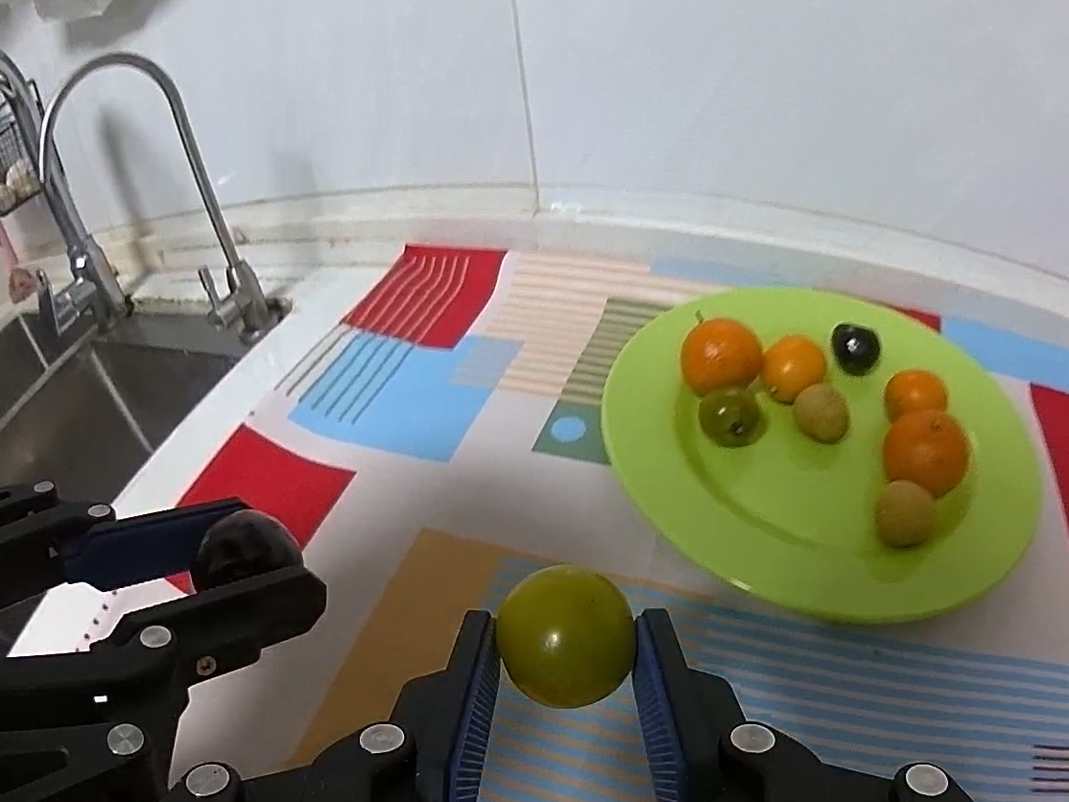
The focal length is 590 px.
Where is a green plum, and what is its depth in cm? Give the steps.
Location: (564, 634)
Edges: (541, 568), (591, 704)
Size in the image = sqrt((591 - 541)^2 + (704 - 568)^2) = 145 px
Real size: about 2.8 cm
Distance from the camera = focal length * real size / size in the image = 590 * 2.8 / 145 = 11.4 cm
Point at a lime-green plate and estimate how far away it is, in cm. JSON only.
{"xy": [759, 519], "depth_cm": 23.4}
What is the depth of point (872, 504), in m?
0.23
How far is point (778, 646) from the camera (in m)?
0.20
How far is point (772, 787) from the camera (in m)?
0.07
